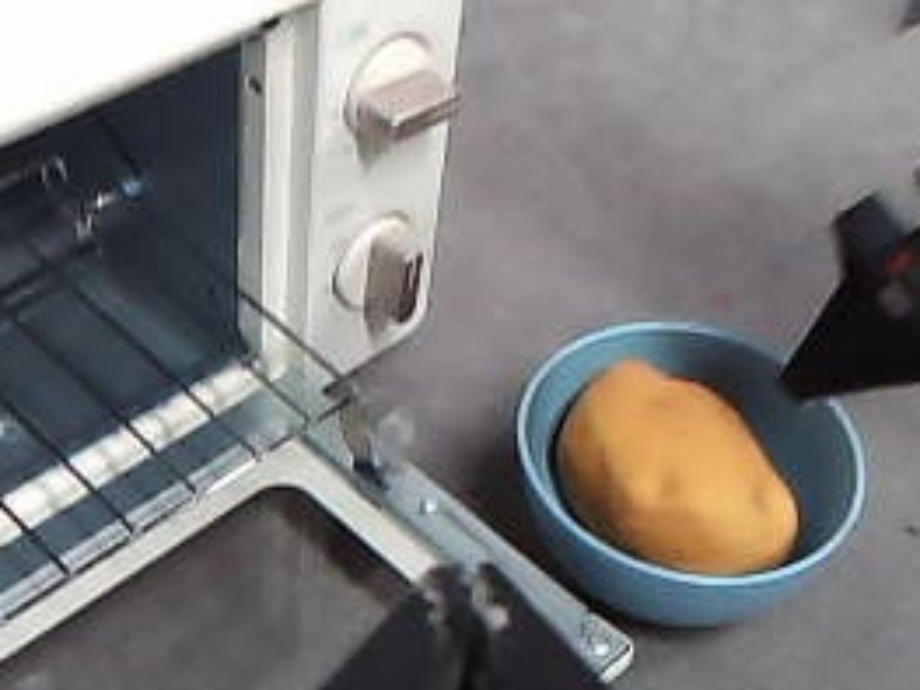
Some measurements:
1. So which one is bigger in real life, the blue bowl at pixel x=813, y=450 or the tan potato?
blue bowl
2. which way does the tan potato need to move to get to the blue bowl at pixel x=813, y=450? left or right?
right
